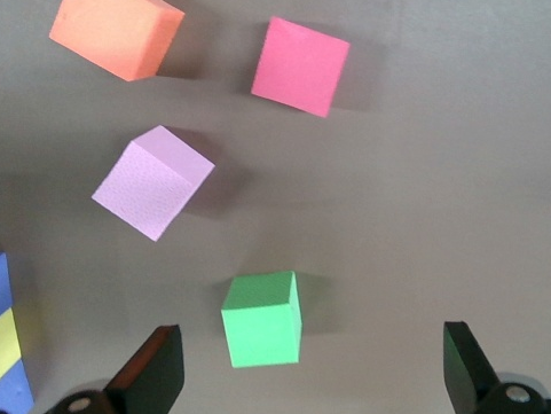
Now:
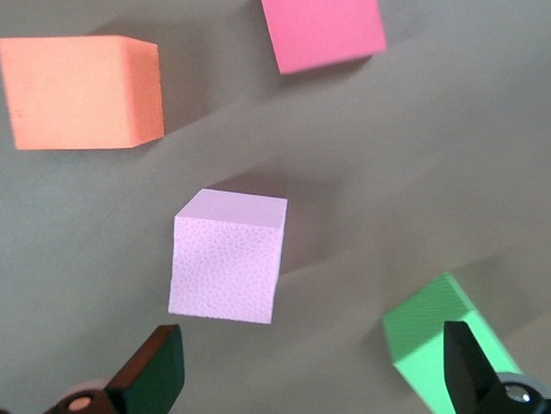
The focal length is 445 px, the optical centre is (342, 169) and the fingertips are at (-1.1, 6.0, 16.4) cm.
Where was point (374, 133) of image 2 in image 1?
[296, 157]
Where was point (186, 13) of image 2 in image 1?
[216, 4]
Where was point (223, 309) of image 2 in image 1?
[130, 215]
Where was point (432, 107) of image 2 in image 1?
[343, 162]
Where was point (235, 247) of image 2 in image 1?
[160, 182]
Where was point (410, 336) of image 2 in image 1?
[242, 299]
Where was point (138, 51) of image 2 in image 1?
[168, 17]
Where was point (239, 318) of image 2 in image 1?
[137, 227]
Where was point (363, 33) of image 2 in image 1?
[316, 100]
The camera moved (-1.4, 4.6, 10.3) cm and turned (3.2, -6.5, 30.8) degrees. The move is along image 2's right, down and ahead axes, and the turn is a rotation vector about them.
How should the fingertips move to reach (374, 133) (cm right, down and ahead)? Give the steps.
Same point in image 1: (296, 157)
Lens distortion: small
Corrected for the turn = (296, 157) rotated by (-3.2, 6.5, -30.8) degrees = (351, 193)
Parallax in y = 193 - 133 = 60 px
Pixels from centre = 193 - 169 = 24 px
Depth = (focal length * move down - pixels from centre * move ahead) / parallax = (445 * 4.6 - 24 * 10.3) / 60 = (2047 - 247.2) / 60 = 1799.8 / 60 = 30.0 cm
Right of the camera = (x - centre x) * depth / focal length = (374 - 342) * 30.0 / 445 = 2.2 cm
Down from the camera = (y - centre y) * depth / focal length = (133 - 169) * 30.0 / 445 = -2.4 cm
From the fingertips = (right, down, depth) - fingertips = (2.2, -2.4, 30.0) - (-1.1, 6.0, 16.4) = (3.3, -8.4, 13.6) cm
Between the fingers? no
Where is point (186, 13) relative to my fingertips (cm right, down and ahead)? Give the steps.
Same point in image 1: (216, 4)
Lens distortion: small
Corrected for the turn = (216, 4) rotated by (-3.2, 6.5, -30.8) degrees = (212, 106)
Parallax in y = 106 - 13 = 93 px
Pixels from centre = 106 - 169 = -63 px
Depth = (focal length * move down - pixels from centre * move ahead) / parallax = (445 * 4.6 - (-63) * 10.3) / 93 = (2047 - (-648.9)) / 93 = 2695.9 / 93 = 29.0 cm
Right of the camera: about -10.3 cm
Down from the camera: about -10.3 cm
From the fingertips = (right, down, depth) - fingertips = (-10.3, -10.3, 29.0) - (-1.1, 6.0, 16.4) = (-9.2, -16.3, 12.6) cm
Between the fingers? no
